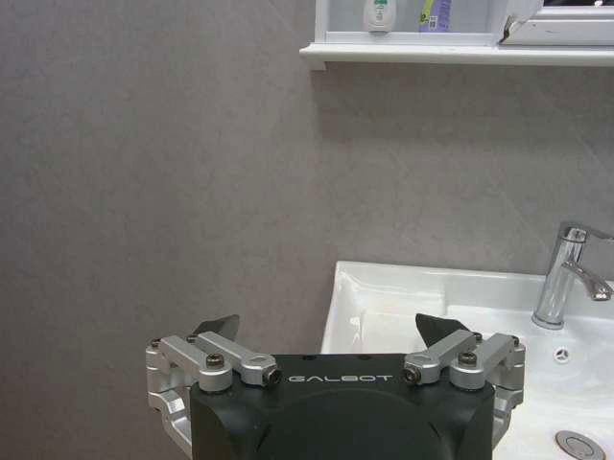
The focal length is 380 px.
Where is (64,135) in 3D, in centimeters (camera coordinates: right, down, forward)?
(-49.5, -20.3, 76.0)

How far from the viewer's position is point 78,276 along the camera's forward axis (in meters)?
0.853

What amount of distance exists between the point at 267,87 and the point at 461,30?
1.161ft

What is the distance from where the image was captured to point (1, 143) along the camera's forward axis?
30.65 inches

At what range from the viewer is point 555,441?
1.908 feet

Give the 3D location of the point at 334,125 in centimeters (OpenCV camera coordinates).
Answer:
(5.0, -20.6, 70.2)

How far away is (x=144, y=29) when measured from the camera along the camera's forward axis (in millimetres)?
688

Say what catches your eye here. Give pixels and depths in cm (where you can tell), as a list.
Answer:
- white bottle (380,14): 56.5 cm
- small purple bottle (435,12)

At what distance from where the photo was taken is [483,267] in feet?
2.415

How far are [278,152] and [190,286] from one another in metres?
0.356

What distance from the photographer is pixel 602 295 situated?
537mm

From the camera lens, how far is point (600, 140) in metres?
0.647

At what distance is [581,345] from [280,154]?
2.050ft

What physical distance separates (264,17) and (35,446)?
1227 millimetres

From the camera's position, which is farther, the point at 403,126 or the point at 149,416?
the point at 149,416

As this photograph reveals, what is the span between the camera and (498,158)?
26.75 inches

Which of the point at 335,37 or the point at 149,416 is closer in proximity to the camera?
the point at 335,37
